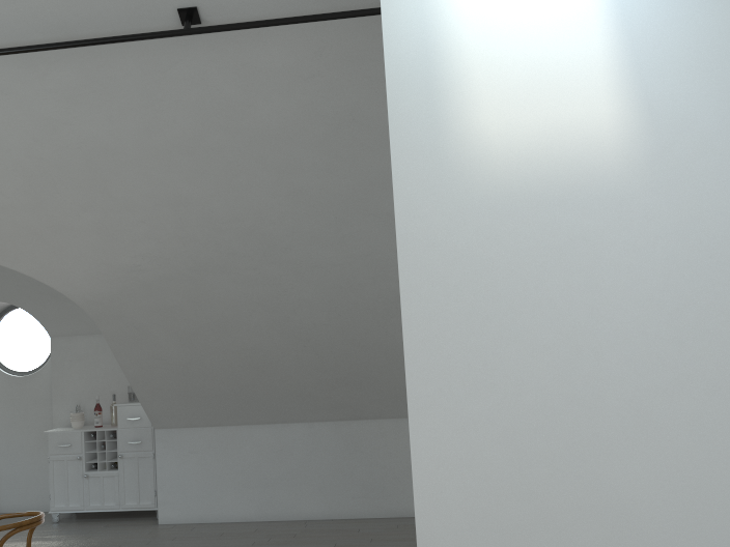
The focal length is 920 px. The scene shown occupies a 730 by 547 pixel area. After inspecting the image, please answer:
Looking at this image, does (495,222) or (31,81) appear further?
(31,81)

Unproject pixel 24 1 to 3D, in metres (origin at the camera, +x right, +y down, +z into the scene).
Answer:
(-1.97, -1.58, 5.19)

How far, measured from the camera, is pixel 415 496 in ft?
11.8

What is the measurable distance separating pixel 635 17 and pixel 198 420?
20.5 ft

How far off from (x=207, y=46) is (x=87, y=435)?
206 inches

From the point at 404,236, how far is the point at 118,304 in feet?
14.2

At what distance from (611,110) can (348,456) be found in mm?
5725

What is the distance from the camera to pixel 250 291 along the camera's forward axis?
7.24 m

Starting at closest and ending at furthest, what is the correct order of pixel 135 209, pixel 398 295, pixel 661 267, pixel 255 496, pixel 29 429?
pixel 661 267 → pixel 135 209 → pixel 398 295 → pixel 255 496 → pixel 29 429

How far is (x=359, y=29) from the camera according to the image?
5351 millimetres

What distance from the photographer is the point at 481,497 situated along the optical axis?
3579 mm

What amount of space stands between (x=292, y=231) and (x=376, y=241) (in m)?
0.62

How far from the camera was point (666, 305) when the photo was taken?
11.7ft

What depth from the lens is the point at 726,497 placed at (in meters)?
3.50

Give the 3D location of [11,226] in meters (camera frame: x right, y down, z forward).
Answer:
(-2.61, -0.35, 6.67)

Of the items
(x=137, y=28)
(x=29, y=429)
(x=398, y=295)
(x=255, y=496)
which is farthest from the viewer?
(x=29, y=429)

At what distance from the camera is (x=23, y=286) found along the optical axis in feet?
30.4

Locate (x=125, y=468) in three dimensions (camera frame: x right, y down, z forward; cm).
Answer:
(-239, 195, 913)

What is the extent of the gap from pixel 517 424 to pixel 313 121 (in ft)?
9.62

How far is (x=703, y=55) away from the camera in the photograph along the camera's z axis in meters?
3.59

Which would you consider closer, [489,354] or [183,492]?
[489,354]

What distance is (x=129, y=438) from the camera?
9.13 meters

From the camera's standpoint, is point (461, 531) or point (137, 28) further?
point (137, 28)
